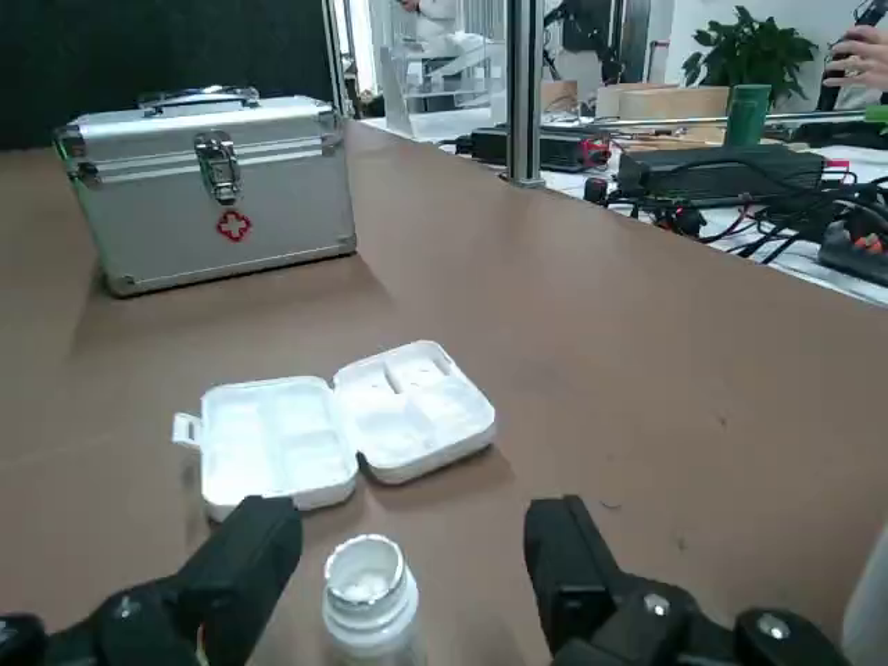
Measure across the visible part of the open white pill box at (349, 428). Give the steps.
Actual span ≈ 15.2 cm
Endpoints: (202, 462), (484, 398)
Span in the image = sqrt((484 - 202)^2 + (462 - 398)^2) = 289 px
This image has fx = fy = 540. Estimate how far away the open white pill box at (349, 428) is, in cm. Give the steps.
Depth = focal length * actual span / span in the image = 540 * 15.2 / 289 = 28.4 cm
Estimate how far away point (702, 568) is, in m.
0.230
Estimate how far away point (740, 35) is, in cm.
324.2
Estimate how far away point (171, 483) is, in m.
0.293
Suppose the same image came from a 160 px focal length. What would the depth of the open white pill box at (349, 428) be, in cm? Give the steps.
Depth = focal length * actual span / span in the image = 160 * 15.2 / 289 = 8.4 cm
